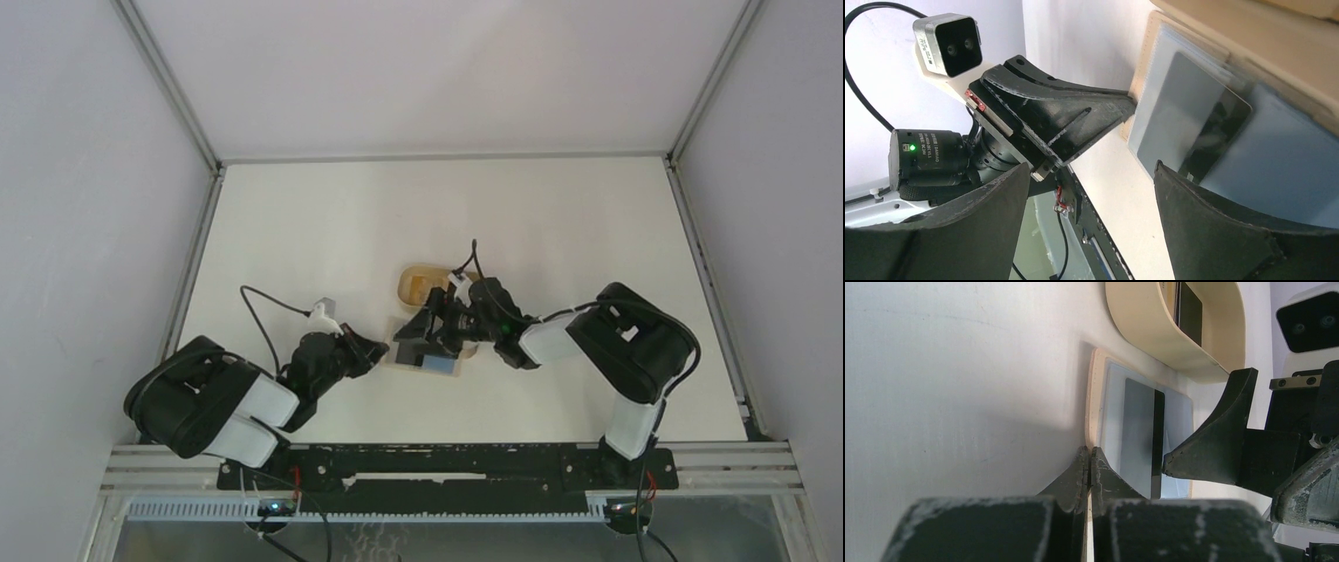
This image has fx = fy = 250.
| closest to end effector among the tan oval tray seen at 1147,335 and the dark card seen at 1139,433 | dark card |
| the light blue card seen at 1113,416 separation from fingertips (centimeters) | 3.0 |
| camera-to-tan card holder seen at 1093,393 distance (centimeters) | 15.3 |
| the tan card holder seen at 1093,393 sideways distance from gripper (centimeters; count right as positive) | 0.2 |
